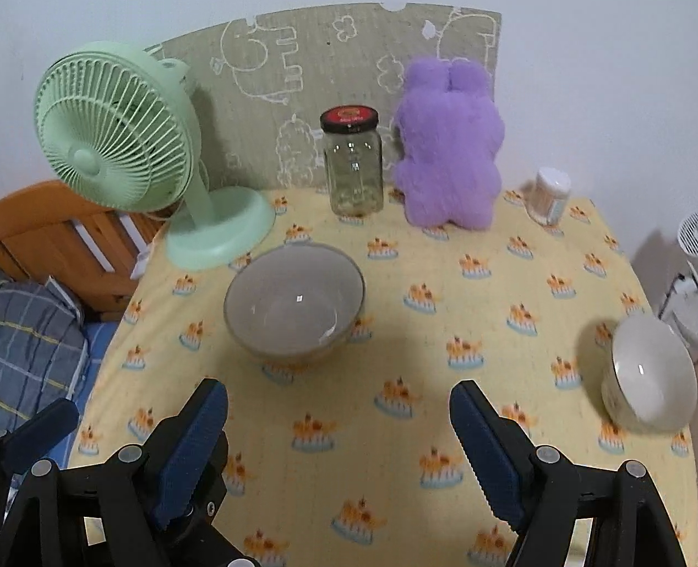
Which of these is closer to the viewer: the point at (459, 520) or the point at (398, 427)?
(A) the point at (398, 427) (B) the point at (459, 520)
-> B
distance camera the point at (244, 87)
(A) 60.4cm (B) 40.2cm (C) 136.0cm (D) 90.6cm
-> B
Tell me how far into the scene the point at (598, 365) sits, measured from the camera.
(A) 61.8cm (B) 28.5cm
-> B
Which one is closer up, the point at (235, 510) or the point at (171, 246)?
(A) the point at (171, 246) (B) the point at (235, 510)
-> B
